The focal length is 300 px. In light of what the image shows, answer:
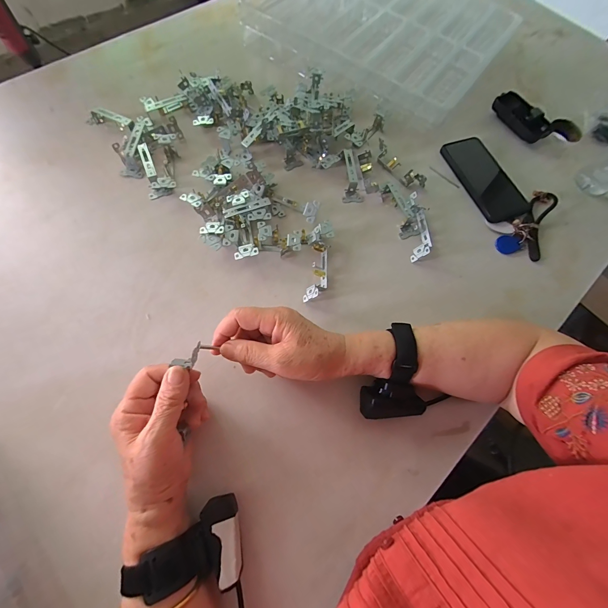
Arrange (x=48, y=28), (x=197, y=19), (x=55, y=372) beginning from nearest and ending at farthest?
(x=55, y=372) < (x=197, y=19) < (x=48, y=28)

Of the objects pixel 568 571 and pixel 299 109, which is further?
pixel 299 109

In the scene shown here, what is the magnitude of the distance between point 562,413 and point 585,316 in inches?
26.80

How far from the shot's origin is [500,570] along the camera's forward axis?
0.641 feet

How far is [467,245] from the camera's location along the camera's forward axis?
0.456 metres

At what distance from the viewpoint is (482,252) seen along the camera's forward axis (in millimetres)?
456

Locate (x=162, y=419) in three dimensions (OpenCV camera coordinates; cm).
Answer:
(-12.3, 10.0, 25.8)

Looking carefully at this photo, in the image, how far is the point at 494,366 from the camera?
31.8 centimetres

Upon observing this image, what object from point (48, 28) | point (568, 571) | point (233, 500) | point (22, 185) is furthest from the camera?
point (48, 28)

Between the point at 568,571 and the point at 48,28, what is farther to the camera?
the point at 48,28

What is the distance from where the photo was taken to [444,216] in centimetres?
46.7

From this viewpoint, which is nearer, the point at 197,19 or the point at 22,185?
the point at 22,185

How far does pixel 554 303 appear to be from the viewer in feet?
1.440

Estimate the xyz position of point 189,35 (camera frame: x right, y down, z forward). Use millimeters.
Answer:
(-226, -529, 585)

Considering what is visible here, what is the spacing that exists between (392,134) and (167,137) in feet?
1.242

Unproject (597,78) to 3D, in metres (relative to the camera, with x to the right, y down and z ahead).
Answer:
(0.555, -0.428, 0.561)

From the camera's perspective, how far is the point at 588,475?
20.8 cm

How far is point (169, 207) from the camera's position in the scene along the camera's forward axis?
44.5 cm

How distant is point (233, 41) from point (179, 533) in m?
0.796

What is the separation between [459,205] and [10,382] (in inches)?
26.01

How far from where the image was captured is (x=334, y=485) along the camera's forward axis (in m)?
0.331

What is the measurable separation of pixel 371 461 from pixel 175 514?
207 millimetres

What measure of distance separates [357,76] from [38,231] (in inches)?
22.34
